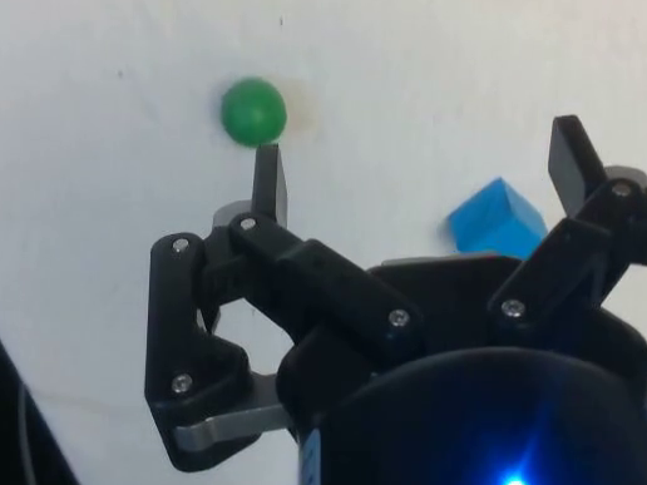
Distance of the blue cube at (497, 219) from the lens in mm?
527

What distance is point (221, 139) from the camera at in mm?
538

depth from camera for the green ball at (255, 112)
(in mm)
487

Range to point (493, 132) in mm?
534

Determine the distance from the green ball at (255, 112) to the blue cube at (497, 219). (in mm)
181

For my depth test, please say which of point (36, 411) and point (290, 119) is the farther object.
point (36, 411)

Give me the range from the camera to point (391, 5). (in mm)
480

